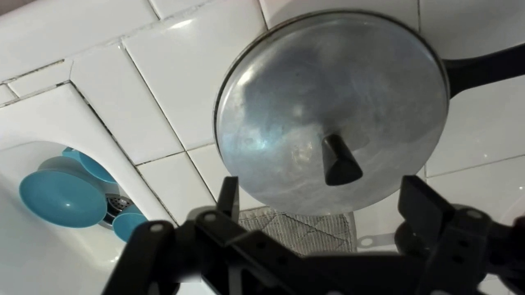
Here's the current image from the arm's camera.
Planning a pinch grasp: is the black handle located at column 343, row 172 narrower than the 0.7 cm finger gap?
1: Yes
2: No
2
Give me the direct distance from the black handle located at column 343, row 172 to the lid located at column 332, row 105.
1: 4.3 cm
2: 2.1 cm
1
